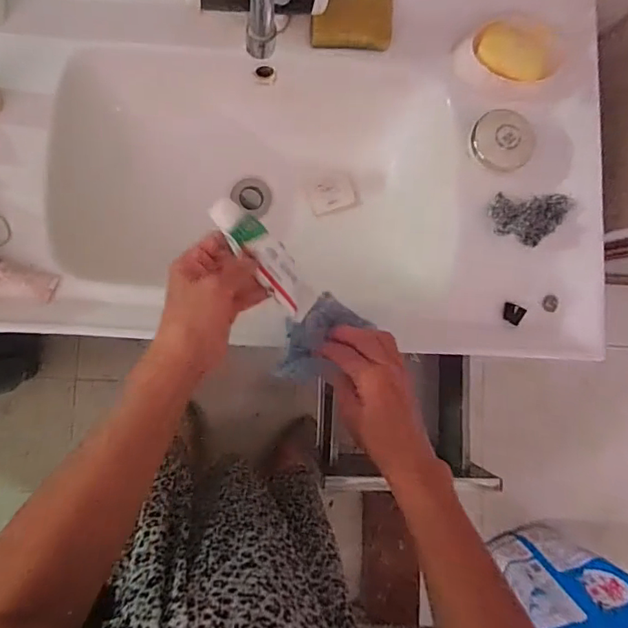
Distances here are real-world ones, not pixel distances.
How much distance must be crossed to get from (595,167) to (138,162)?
55.3 cm

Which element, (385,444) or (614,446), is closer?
(385,444)

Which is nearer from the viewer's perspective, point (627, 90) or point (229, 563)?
point (229, 563)

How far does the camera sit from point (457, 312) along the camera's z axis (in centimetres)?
64.0

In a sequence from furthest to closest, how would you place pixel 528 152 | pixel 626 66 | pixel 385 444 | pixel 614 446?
pixel 614 446 → pixel 626 66 → pixel 528 152 → pixel 385 444

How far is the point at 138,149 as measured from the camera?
1.932 ft

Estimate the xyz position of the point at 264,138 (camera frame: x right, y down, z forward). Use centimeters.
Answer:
(-6.9, -24.1, 64.9)

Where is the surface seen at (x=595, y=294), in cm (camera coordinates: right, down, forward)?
(32.0, -2.6, 61.0)

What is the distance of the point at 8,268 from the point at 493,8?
64.6 cm

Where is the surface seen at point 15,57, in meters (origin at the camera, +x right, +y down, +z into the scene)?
(-0.336, -0.290, 0.496)

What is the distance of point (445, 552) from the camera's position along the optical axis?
16.40 inches

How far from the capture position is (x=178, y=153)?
622 mm

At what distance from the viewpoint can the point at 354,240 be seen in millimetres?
693

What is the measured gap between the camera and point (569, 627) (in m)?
1.12

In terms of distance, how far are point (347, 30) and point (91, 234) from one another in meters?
0.38

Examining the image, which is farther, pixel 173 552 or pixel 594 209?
pixel 594 209

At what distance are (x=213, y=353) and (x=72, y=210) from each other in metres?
0.29

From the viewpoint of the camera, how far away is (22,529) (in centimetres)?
32.3

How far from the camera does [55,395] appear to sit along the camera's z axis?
122.0cm

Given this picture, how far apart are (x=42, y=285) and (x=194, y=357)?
0.24 meters

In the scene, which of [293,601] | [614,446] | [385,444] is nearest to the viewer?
[385,444]

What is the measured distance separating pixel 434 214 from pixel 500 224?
3.30 inches

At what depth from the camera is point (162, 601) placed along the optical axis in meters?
0.47
